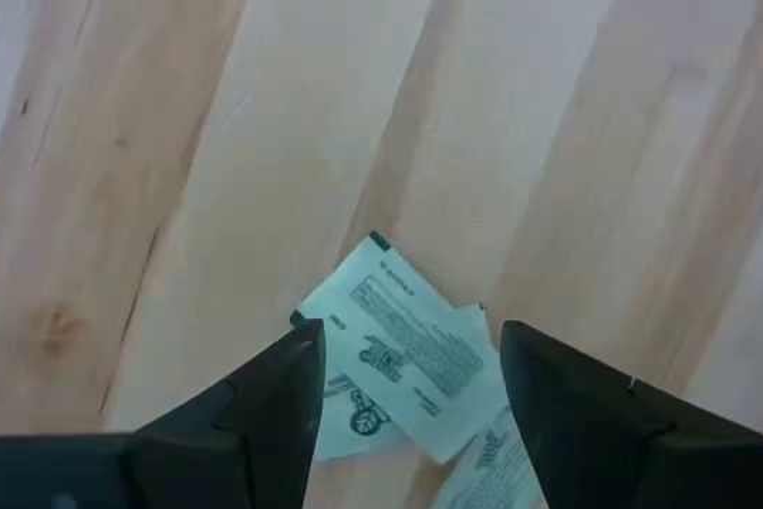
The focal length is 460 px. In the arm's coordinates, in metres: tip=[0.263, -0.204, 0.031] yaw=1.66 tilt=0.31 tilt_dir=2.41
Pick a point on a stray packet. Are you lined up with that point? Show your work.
Stray packet: pixel (415, 354)
Spot straight below the gripper: (392, 317)
Error right in the picture ≈ 0.007 m
Error up in the picture ≈ -0.011 m
Picture right, in the arm's axes = (cos(yaw), sin(yaw)) = (cos(1.66), sin(1.66)) = (-0.089, 0.996)
Picture up, in the arm's axes = (-sin(yaw), cos(yaw)) = (-0.996, -0.089)
Move = error right * picture right + error up * picture up = 0.007 * (-0.089, 0.996) + (-0.011) * (-0.996, -0.089) = (0.010, 0.008) m
New position = tip + move = (0.263, -0.204) + (0.010, 0.008) = (0.273, -0.196) m
Distance to move = sqrt(0.010^2 + 0.008^2) = 0.013 m
Lined up (within 0.02 m)? 0.013 < 0.02, so yes
